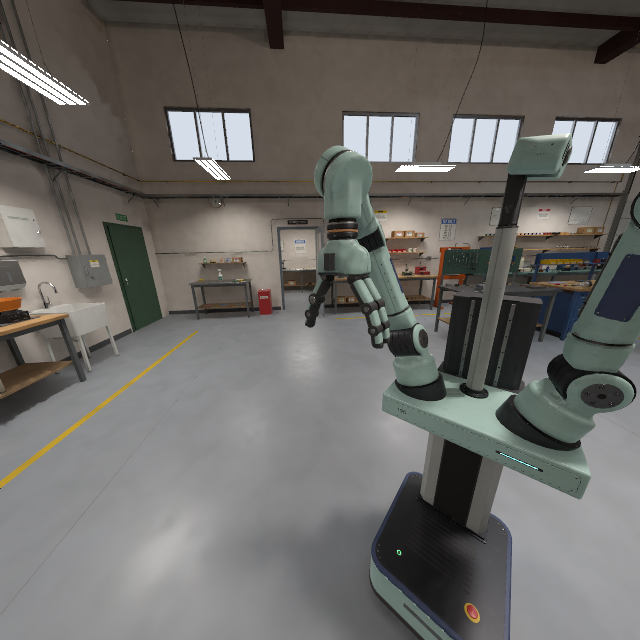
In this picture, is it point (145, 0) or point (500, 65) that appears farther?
point (500, 65)

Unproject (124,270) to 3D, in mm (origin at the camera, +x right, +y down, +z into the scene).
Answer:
(-3881, -983, 4477)

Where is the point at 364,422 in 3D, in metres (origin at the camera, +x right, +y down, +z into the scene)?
(0.412, 0.950, 2.089)

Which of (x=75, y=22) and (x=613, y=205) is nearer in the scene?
(x=75, y=22)

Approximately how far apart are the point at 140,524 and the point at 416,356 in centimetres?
185.6

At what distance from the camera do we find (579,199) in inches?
237.88

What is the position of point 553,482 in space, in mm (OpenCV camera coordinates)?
(579, 403, 559)

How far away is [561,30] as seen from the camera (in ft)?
15.376

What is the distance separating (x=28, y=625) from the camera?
98.0 cm

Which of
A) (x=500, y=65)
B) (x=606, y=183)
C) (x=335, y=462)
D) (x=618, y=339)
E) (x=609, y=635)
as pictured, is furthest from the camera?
(x=606, y=183)

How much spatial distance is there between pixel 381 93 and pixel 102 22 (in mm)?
5557

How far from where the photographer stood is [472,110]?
523.4 cm

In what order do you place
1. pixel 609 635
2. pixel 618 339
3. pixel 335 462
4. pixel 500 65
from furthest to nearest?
pixel 500 65 → pixel 335 462 → pixel 609 635 → pixel 618 339

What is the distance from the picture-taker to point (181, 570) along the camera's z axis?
1.139 metres

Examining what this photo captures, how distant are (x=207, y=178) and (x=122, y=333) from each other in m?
3.808

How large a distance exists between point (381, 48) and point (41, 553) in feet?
27.325

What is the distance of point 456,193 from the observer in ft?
18.079

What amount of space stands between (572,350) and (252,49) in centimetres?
717.2

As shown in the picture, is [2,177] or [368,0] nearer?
[2,177]

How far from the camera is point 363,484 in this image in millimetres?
1537

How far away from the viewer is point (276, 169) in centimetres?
523.5

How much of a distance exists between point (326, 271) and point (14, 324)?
3629mm

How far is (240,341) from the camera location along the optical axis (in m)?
4.061
